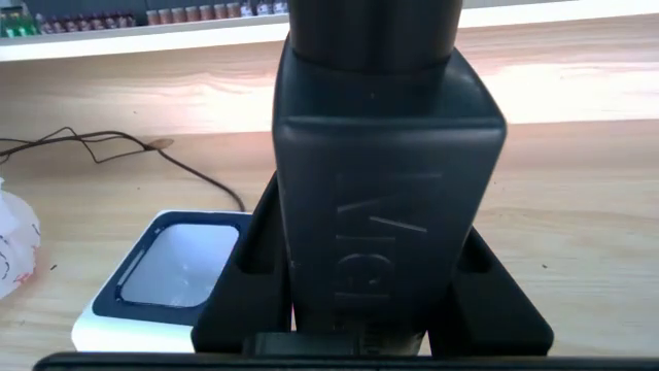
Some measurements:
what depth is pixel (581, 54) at 44.1 cm.
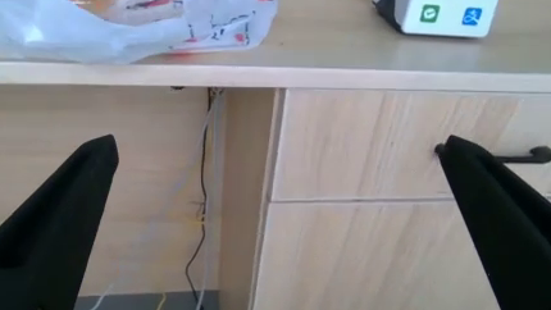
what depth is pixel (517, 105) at 41.9 cm.
